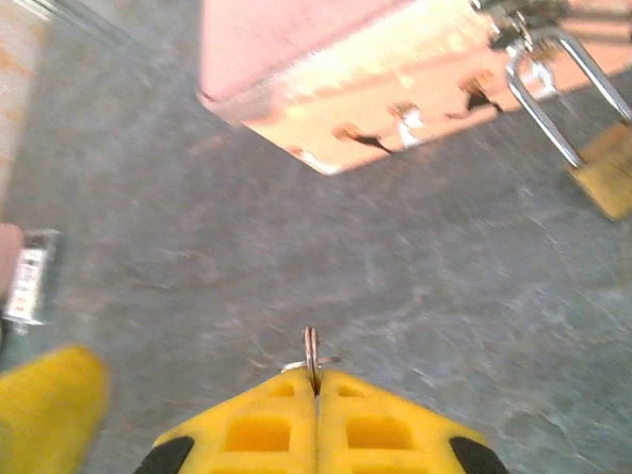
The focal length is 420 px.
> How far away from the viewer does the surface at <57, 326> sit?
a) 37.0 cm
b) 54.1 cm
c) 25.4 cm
a
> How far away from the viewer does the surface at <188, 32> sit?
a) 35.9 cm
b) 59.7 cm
a
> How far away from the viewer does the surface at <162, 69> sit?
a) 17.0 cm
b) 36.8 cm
b
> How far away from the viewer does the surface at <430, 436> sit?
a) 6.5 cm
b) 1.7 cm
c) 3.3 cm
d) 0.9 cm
a
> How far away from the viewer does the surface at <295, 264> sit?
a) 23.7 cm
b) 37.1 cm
a
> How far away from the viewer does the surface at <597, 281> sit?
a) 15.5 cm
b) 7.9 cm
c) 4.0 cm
a
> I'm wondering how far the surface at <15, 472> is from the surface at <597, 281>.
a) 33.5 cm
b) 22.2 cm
b
